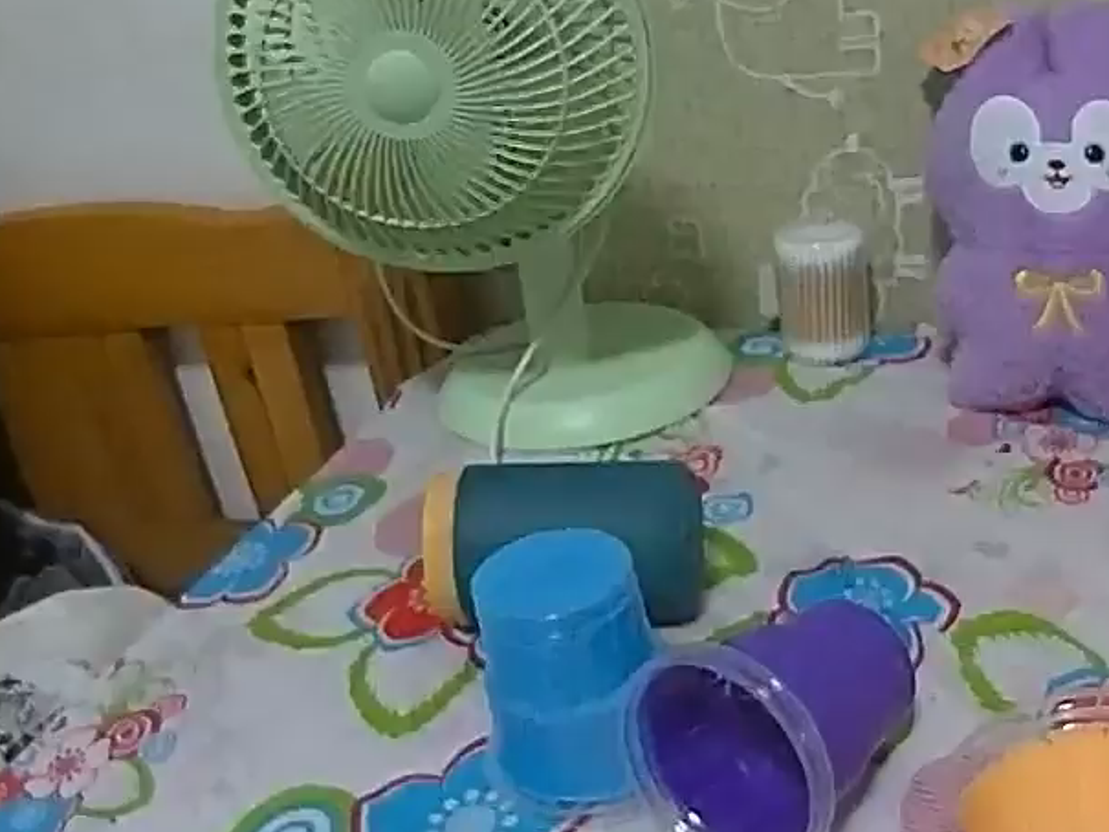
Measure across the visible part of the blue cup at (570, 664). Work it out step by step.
Physical span: about 9.2 cm
Opposite edges: (549, 531), (593, 802)
Span in the image = sqrt((593 - 549)^2 + (802 - 531)^2) = 275 px
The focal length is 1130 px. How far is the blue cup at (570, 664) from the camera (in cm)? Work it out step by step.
Depth = focal length * physical span / span in the image = 1130 * 9.2 / 275 = 37.8 cm
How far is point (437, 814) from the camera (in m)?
0.389
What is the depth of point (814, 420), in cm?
60.0
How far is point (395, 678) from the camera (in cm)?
45.9
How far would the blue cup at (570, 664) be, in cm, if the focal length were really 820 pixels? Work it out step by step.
Depth = focal length * physical span / span in the image = 820 * 9.2 / 275 = 27.4 cm
